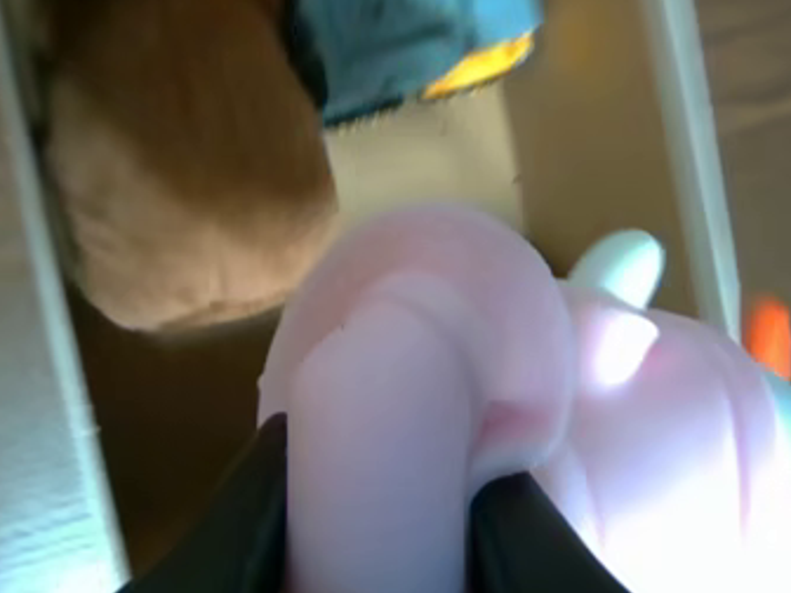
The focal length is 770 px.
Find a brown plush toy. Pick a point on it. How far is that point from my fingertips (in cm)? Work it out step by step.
Where the fingertips would meet: pixel (357, 455), depth ≈ 9.5 cm
Brown plush toy: pixel (184, 149), depth ≈ 19.3 cm
Forward = object depth − fingertip depth = 19.3 − 9.5 = 9.8 cm
Right of the fingertips ≈ -4.5 cm
Down from the fingertips ≈ -4.3 cm
Total distance = √(forward² + right² + down²) = √(9.8² + (-4.5)² + (-4.3)²) = 11.6 cm
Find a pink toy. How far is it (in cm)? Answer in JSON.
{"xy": [462, 370], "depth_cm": 7.6}
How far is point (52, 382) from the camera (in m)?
0.255
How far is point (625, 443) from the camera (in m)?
0.107
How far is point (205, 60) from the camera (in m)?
0.194
